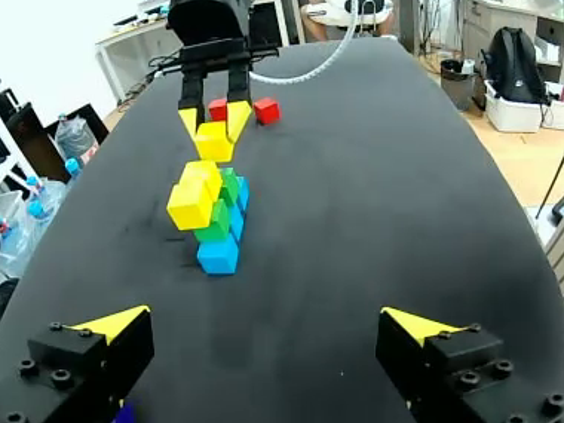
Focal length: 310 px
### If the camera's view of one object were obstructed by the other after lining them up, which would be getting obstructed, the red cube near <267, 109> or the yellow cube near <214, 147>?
the red cube

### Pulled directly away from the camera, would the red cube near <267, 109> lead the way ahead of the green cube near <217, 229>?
yes

